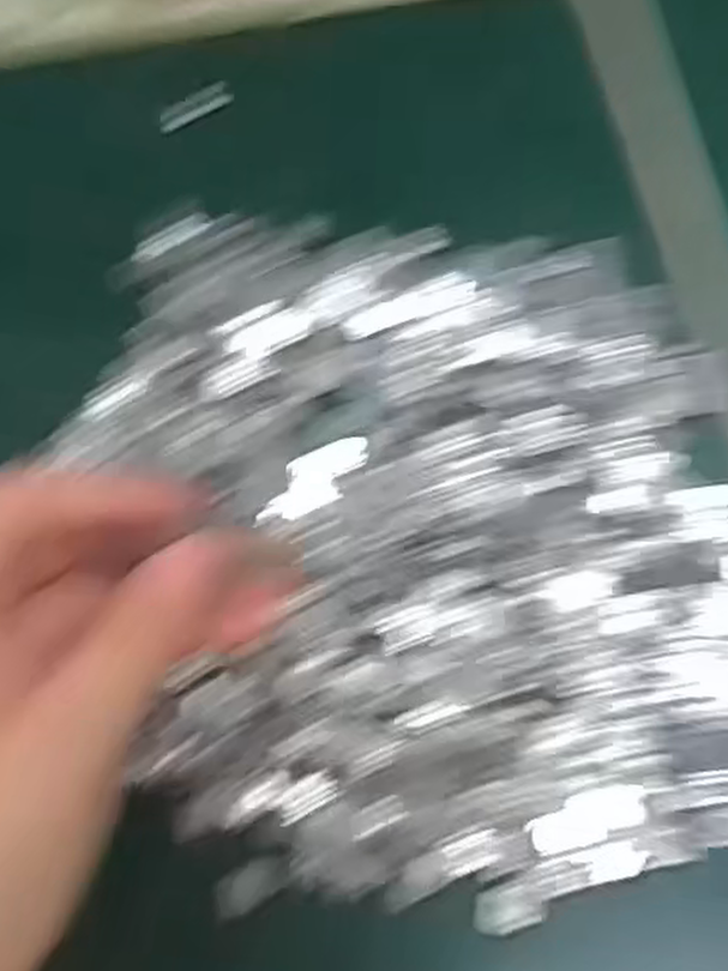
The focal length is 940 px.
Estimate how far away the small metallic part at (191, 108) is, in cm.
35.3
